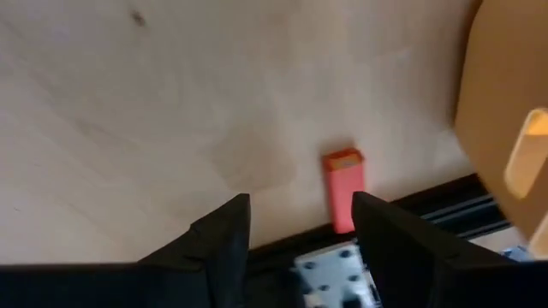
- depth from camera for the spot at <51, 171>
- 0.153 m
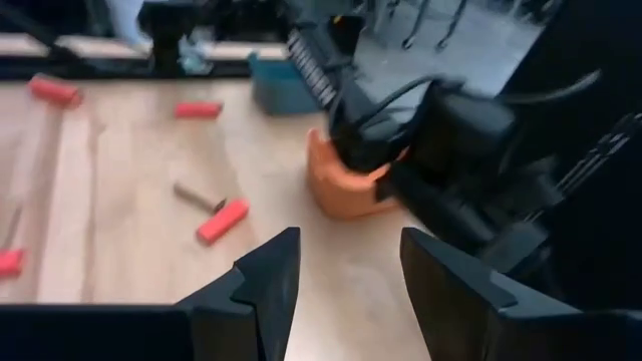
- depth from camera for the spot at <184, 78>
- 0.679 m
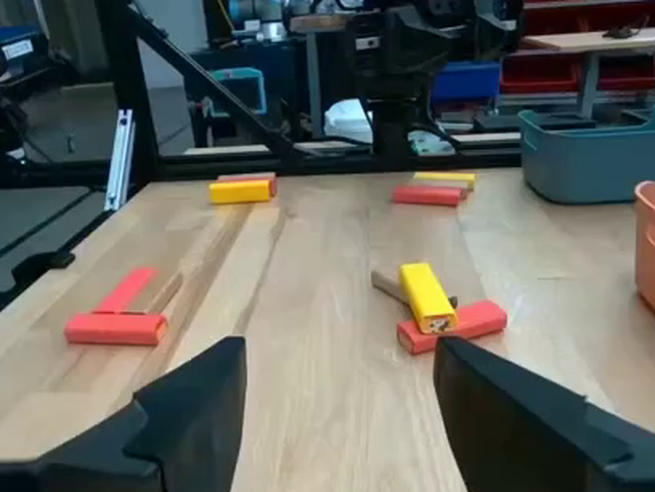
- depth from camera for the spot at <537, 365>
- 0.338 m
